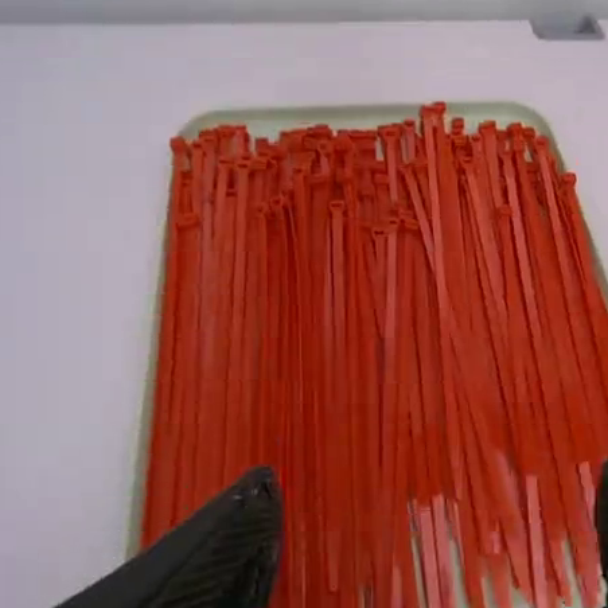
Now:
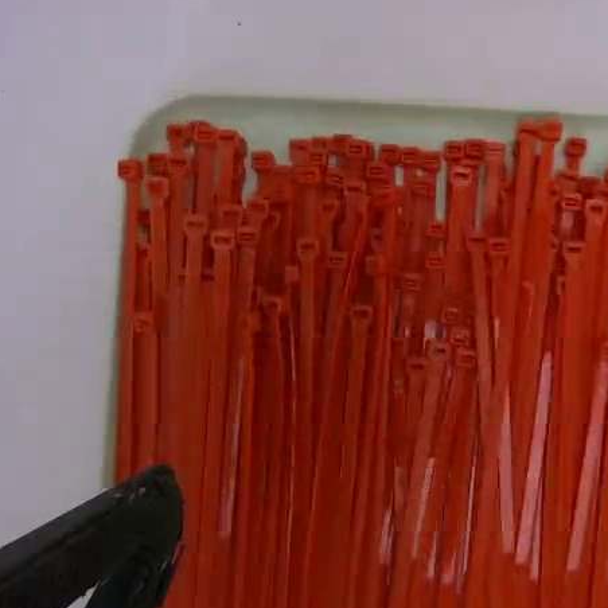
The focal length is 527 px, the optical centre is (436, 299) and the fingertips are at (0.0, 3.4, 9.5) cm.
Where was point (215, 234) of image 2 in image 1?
[238, 163]
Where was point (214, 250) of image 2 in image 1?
[236, 175]
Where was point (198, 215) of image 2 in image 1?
[224, 161]
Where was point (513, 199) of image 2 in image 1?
[424, 146]
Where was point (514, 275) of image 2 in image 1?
[433, 182]
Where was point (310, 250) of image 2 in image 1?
[299, 173]
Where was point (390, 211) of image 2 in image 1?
[348, 153]
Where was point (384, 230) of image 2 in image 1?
[345, 162]
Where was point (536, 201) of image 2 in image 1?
[438, 145]
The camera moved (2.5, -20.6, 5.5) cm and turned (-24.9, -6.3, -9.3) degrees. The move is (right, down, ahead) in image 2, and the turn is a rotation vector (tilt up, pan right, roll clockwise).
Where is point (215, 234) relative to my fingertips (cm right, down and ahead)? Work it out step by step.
Match in image 1: (238, 163)
Lens distortion: small
Without the rotation = (238, 163) rotated by (24.9, 6.3, 9.3) degrees = (311, -157)
Parallax in y = -157 - 234 = -391 px
Pixels from centre = -157 - 299 = -456 px
Depth = (focal length * move down - pixels from centre * move ahead) / parallax = (527 * (-20.6) - (-456) * 5.5) / (-391) = (-10856.2 - (-2508)) / (-391) = -8348.2 / (-391) = 21.4 cm
Right of the camera = (x - centre x) * depth / focal length = (215 - 436) * 21.4 / 527 = -9.0 cm
Down from the camera = (y - centre y) * depth / focal length = (234 - 299) * 21.4 / 527 = -2.6 cm
From the fingertips = (right, down, depth) - fingertips = (-9.0, -2.6, 21.4) - (0.0, 3.4, 9.5) = (-9.0, -6.0, 11.9) cm
Between the fingers? no
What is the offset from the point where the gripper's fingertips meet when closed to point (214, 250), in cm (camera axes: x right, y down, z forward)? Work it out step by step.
Match in image 1: (236, 175)
Lens distortion: small
Without the rotation = (236, 175) rotated by (24.9, 6.3, 9.3) degrees = (308, -139)
Parallax in y = -139 - 250 = -389 px
Pixels from centre = -139 - 299 = -438 px
Depth = (focal length * move down - pixels from centre * move ahead) / parallax = (527 * (-20.6) - (-438) * 5.5) / (-389) = (-10856.2 - (-2409)) / (-389) = -8447.2 / (-389) = 21.7 cm
Right of the camera = (x - centre x) * depth / focal length = (214 - 436) * 21.7 / 527 = -9.1 cm
Down from the camera = (y - centre y) * depth / focal length = (250 - 299) * 21.7 / 527 = -2.0 cm
From the fingertips = (right, down, depth) - fingertips = (-9.1, -2.0, 21.7) - (0.0, 3.4, 9.5) = (-9.1, -5.4, 12.2) cm
Between the fingers? no
